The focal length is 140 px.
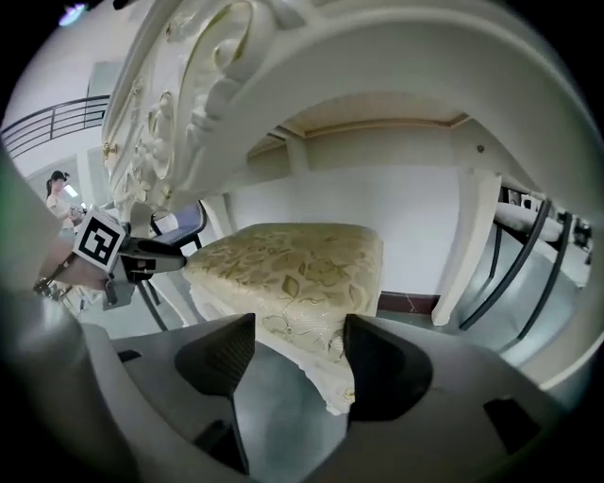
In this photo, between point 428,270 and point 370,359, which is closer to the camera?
point 370,359

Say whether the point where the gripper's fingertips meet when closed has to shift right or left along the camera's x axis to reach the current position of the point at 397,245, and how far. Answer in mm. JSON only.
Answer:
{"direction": "right", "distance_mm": 317}

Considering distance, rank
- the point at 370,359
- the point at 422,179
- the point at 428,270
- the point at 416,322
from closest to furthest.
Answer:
the point at 370,359 → the point at 422,179 → the point at 428,270 → the point at 416,322

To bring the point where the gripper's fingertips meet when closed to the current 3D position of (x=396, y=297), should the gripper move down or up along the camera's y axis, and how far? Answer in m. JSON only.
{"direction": "down", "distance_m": 0.165}

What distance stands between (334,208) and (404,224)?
219 mm

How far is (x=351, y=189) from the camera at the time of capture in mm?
385

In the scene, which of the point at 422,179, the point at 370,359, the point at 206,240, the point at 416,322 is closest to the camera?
the point at 370,359

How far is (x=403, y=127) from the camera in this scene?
0.24m

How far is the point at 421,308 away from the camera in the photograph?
46.8 cm

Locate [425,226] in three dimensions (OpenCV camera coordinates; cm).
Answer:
(36.8, -5.3, 34.2)

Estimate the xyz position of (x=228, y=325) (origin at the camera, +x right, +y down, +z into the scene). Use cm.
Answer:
(-4.0, 4.5, 6.8)

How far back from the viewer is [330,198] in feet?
1.39

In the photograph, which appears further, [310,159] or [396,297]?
[396,297]

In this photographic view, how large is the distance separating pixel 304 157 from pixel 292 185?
12.2 centimetres

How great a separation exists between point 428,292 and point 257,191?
77.4cm

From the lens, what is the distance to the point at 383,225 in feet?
1.30

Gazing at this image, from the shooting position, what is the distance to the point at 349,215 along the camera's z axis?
42.4 cm

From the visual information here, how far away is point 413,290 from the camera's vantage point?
452 millimetres

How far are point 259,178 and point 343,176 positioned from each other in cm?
27.5

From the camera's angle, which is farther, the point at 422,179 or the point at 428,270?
the point at 428,270

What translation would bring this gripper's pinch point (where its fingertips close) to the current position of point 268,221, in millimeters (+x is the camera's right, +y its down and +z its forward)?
(-121, -147, 449)

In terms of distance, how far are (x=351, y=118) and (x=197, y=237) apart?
0.72 m

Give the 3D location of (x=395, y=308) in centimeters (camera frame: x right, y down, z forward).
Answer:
(42.0, 28.3, 52.9)

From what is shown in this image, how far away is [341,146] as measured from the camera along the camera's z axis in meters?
0.32

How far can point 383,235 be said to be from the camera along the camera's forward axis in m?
0.41

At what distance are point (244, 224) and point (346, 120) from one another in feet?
1.79

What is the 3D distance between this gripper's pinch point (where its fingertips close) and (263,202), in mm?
489
